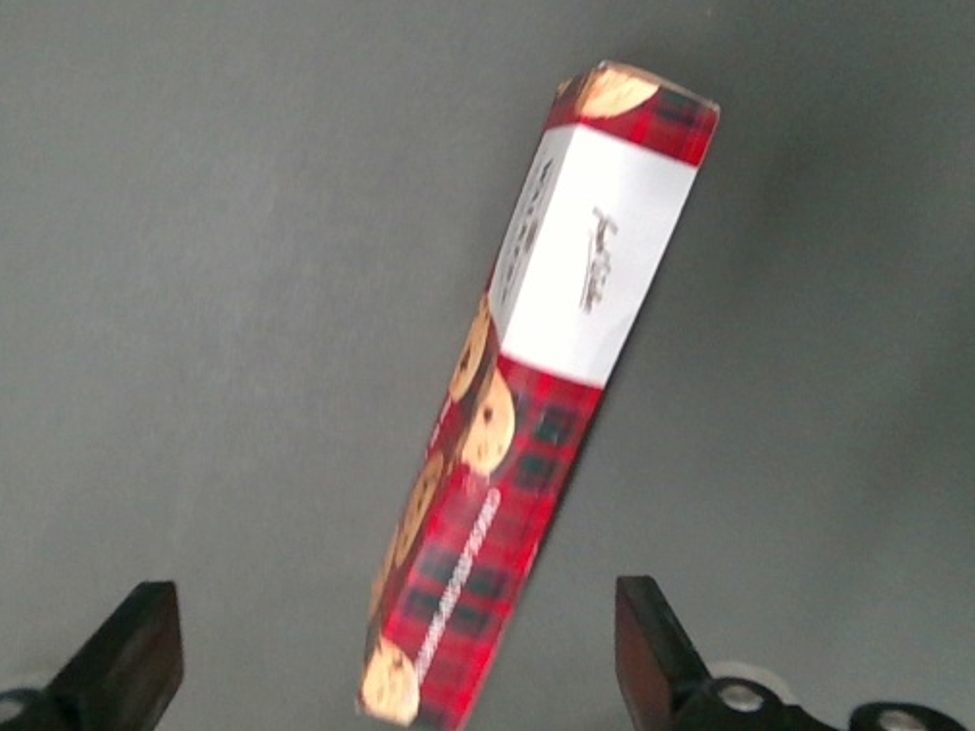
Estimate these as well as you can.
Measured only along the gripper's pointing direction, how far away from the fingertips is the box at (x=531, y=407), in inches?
2.9 inches

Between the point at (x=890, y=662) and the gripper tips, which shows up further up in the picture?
the gripper tips

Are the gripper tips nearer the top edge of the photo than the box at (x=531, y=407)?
no

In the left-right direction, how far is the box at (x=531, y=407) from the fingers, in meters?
0.039 meters right

